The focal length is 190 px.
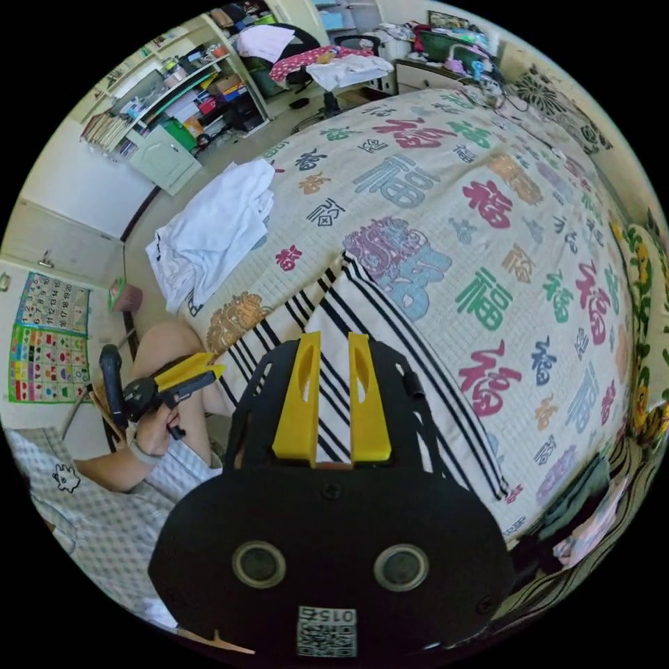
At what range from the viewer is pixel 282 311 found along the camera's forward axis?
0.33 metres

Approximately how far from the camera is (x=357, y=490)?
44mm

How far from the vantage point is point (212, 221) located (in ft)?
0.95

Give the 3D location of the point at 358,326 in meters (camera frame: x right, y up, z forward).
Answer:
(0.040, 0.018, 0.296)

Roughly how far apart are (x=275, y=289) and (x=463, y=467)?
452 millimetres

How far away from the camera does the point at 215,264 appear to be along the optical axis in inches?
13.91

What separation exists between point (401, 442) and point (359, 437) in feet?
0.05

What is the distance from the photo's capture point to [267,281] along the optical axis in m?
0.34

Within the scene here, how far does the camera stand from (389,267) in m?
0.30

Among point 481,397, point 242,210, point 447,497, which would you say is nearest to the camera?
point 447,497

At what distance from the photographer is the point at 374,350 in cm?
10.1

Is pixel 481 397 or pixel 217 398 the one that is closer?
pixel 481 397

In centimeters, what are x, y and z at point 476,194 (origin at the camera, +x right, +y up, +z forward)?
(29.8, 29.6, 27.1)

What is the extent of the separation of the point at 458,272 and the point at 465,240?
0.07 meters

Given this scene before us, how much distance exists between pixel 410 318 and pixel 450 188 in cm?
29.8

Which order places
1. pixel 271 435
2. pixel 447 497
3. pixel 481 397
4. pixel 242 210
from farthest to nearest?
pixel 242 210
pixel 481 397
pixel 271 435
pixel 447 497

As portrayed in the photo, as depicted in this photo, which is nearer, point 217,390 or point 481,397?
point 481,397

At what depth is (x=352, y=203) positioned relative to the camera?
1.048 feet

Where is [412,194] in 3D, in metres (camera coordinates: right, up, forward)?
(0.155, 0.276, 0.299)

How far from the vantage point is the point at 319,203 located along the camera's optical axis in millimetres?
333

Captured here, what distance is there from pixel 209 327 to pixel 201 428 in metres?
0.22

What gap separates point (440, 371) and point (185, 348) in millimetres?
465

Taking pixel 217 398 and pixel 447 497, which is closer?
pixel 447 497
